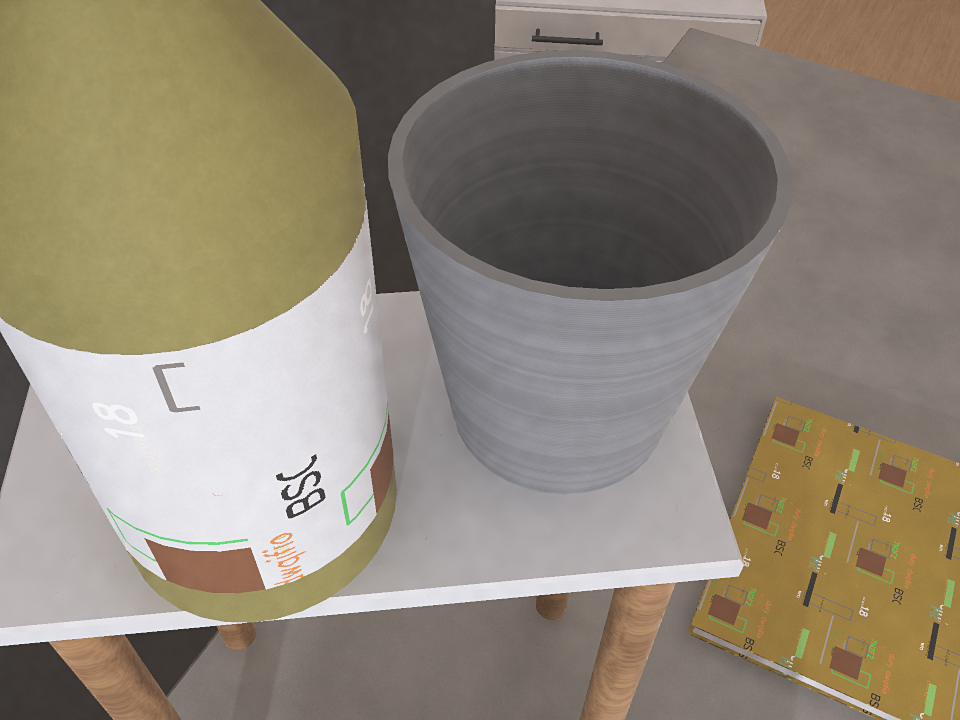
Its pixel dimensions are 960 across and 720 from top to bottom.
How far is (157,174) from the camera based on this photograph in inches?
4.90

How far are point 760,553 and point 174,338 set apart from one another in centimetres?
37.2

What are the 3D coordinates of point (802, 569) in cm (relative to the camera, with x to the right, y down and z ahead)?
(15.6, 10.1, 44.0)

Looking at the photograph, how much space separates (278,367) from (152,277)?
0.030m

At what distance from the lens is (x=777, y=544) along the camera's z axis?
0.449 meters

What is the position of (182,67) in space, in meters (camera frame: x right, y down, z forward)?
(-0.040, -0.040, 0.123)

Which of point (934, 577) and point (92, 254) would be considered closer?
point (92, 254)

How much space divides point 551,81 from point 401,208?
6.3cm

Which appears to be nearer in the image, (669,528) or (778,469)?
(669,528)

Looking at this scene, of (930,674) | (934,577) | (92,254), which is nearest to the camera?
(92,254)

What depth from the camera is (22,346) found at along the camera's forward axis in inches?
5.75

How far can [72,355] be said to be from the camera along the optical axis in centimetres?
14.0

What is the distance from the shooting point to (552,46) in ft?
5.704

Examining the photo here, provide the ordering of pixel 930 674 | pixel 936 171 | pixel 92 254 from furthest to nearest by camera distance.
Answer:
pixel 936 171
pixel 930 674
pixel 92 254

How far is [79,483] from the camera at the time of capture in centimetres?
23.4

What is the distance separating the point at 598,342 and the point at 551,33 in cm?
166.6

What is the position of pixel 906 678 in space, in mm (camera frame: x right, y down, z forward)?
(190, 142, 406)

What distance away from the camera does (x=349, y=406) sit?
6.93 inches

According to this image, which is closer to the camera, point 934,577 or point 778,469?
point 934,577

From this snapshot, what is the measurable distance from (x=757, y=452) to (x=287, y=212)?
398 mm

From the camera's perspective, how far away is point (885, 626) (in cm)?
42.2

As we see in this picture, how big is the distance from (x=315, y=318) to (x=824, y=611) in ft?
1.166

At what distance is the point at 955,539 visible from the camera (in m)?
0.452
